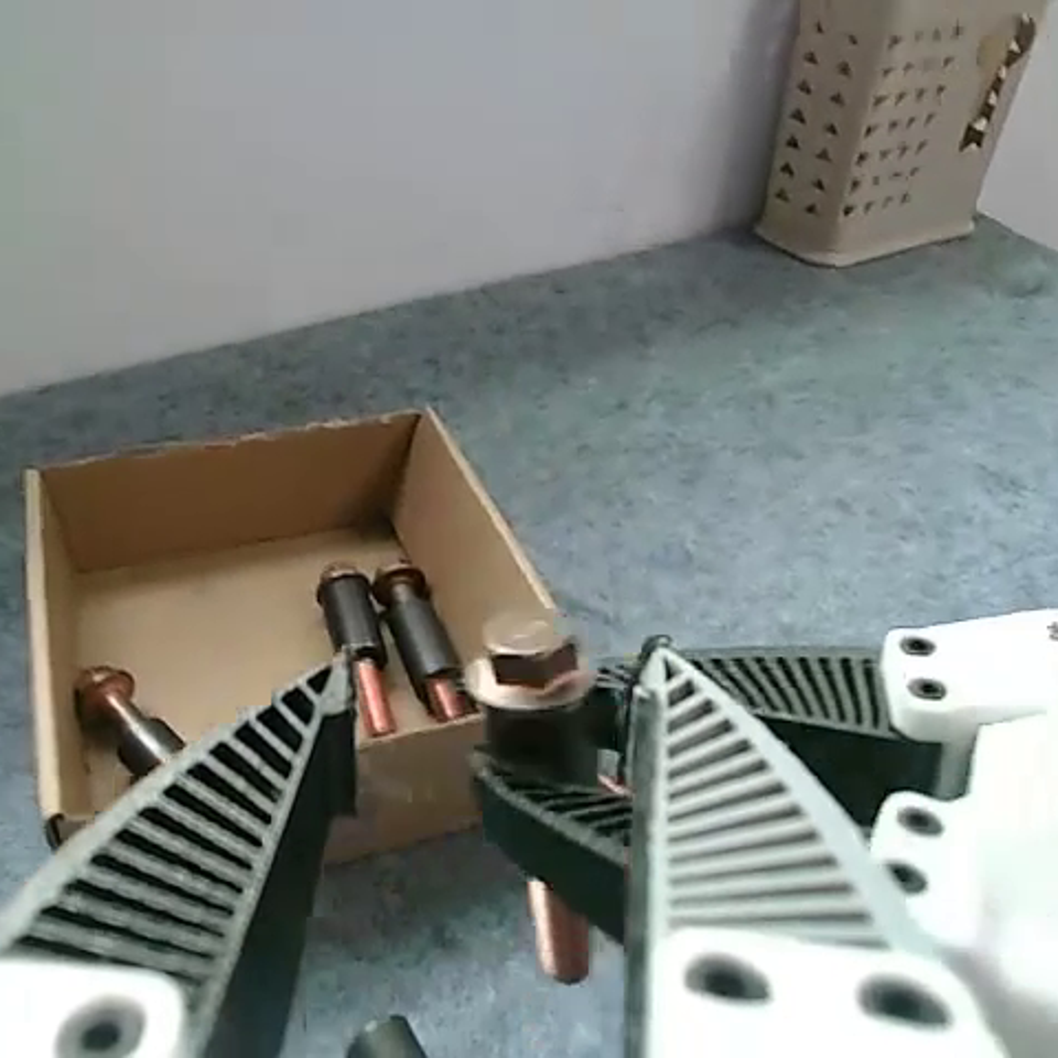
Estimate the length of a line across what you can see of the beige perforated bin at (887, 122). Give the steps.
Physical size ≈ 14.5 cm
Edges: (781, 102), (995, 145)
Size in the image = sqrt((995 - 781)^2 + (145 - 102)^2) = 218 px
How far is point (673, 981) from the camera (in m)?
0.077
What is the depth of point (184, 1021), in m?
0.073
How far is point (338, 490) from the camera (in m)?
0.400
